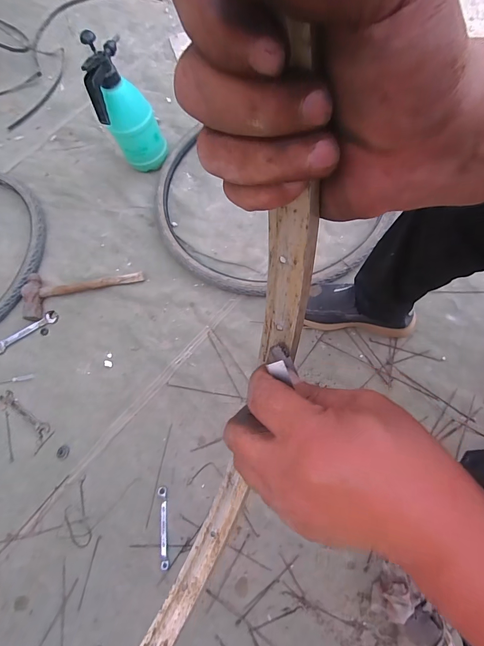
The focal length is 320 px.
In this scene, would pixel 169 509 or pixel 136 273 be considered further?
pixel 136 273

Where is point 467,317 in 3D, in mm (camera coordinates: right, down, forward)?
(483, -9, 665)

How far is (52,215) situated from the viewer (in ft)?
3.140

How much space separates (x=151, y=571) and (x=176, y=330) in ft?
1.549

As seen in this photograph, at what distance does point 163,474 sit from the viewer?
2.171 feet

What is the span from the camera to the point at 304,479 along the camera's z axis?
15.1 cm

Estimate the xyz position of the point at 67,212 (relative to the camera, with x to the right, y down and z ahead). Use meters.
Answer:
(-0.488, -0.309, 0.959)

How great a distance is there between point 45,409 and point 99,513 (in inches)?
10.27

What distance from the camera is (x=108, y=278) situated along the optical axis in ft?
2.739

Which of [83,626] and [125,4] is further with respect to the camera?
[125,4]

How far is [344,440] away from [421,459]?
38 mm

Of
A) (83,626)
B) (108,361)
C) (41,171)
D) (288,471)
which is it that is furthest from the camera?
(41,171)

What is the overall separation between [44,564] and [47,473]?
161 mm

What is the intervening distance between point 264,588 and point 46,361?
668 mm

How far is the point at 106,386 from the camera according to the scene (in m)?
0.751

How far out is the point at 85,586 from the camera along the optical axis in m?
0.599

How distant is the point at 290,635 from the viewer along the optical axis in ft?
1.727

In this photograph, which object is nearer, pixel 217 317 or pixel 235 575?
pixel 235 575

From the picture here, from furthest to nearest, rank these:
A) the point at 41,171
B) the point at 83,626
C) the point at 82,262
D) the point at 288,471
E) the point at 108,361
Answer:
the point at 41,171
the point at 82,262
the point at 108,361
the point at 83,626
the point at 288,471

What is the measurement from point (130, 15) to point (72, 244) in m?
1.043

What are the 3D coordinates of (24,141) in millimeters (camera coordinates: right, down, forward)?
(-695, -578, 1104)

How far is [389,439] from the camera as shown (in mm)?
152

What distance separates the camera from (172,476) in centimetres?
65.6
